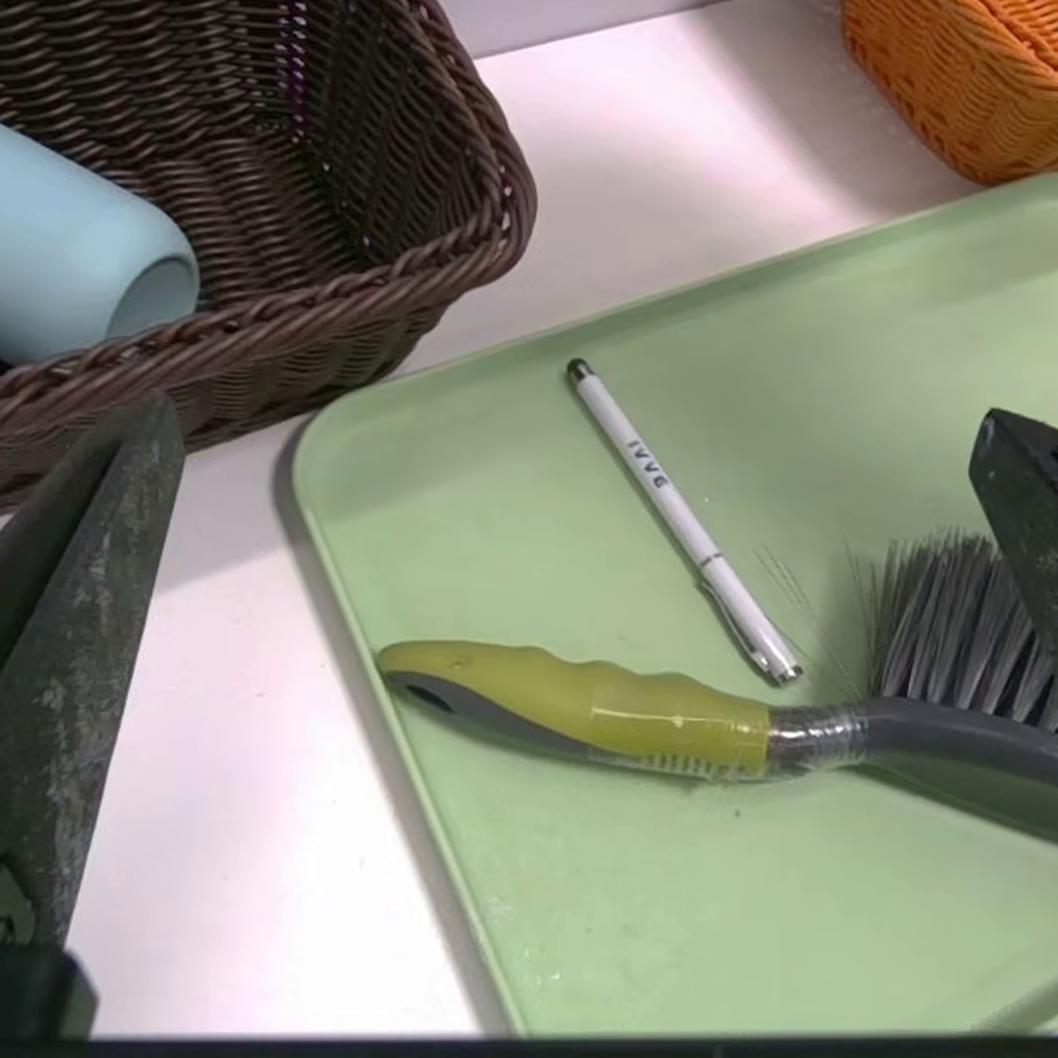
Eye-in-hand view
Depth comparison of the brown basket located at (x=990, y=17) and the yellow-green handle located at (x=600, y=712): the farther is the brown basket.
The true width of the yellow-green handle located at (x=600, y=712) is 1 inch.
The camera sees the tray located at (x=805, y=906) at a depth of 12 inches.
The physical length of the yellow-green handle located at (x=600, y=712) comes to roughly 4 inches.
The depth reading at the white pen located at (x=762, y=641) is 13 inches.
